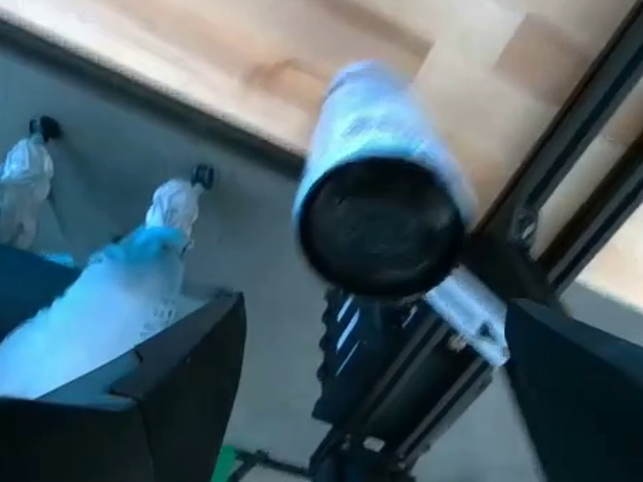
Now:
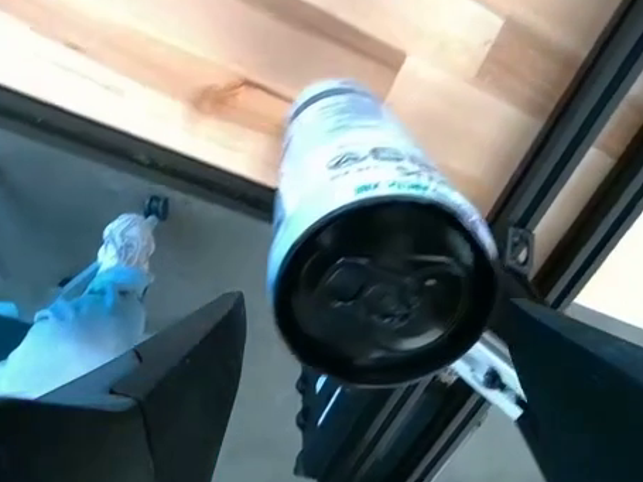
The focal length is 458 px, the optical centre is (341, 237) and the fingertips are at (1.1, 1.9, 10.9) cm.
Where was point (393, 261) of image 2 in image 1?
[386, 206]
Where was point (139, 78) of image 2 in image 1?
[201, 54]
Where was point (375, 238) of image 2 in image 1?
[372, 186]
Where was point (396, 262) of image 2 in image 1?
[389, 207]
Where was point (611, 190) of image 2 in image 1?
[619, 175]
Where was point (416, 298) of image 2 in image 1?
[403, 237]
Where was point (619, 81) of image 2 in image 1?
[626, 77]
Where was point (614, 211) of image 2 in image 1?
[617, 197]
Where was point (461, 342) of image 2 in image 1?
[438, 274]
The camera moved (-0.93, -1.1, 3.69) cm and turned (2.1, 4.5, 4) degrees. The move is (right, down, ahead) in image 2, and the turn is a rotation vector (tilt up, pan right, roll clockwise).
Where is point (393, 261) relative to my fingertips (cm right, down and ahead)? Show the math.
In image 1: (386, 206)
Lens distortion: small
Without the rotation = (386, 206) rotated by (-2.1, -4.5, -4) degrees = (348, 221)
Disparity in x = 348 - 393 = -45 px
Pixels from centre = 348 - 341 = 7 px
Depth = (focal length * move right - pixels from centre * move ahead) / disparity = (458 * (-0.93) - 7 * 3.69) / (-45) = (-425.94 - 25.83) / (-45) = -451.77 / (-45) = 10.0 cm
Right of the camera = (x - centre x) * depth / focal length = (393 - 341) * 10.0 / 458 = 1.1 cm
Down from the camera = (y - centre y) * depth / focal length = (261 - 237) * 10.0 / 458 = 0.5 cm
From the fingertips = (right, down, depth) - fingertips = (1.1, 0.5, 10.0) - (1.1, 1.9, 10.9) = (0.0, -1.4, -0.9) cm
Between the fingers? maybe
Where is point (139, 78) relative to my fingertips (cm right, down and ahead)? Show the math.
In image 1: (201, 54)
Lens distortion: small
Without the rotation = (201, 54) rotated by (-2.1, -4.5, -4) degrees = (151, 80)
Disparity in x = 151 - 139 = 12 px
Pixels from centre = 151 - 341 = -190 px
Depth = (focal length * move right - pixels from centre * move ahead) / disparity = (458 * (-0.93) - (-190) * 3.69) / 12 = (-425.94 - (-701.1)) / 12 = 275.16 / 12 = 22.9 cm
Right of the camera = (x - centre x) * depth / focal length = (139 - 341) * 22.9 / 458 = -10.1 cm
Down from the camera = (y - centre y) * depth / focal length = (78 - 237) * 22.9 / 458 = -8.0 cm
From the fingertips = (right, down, depth) - fingertips = (-10.1, -8.0, 22.9) - (1.1, 1.9, 10.9) = (-11.2, -9.9, 12.0) cm
Between the fingers? no
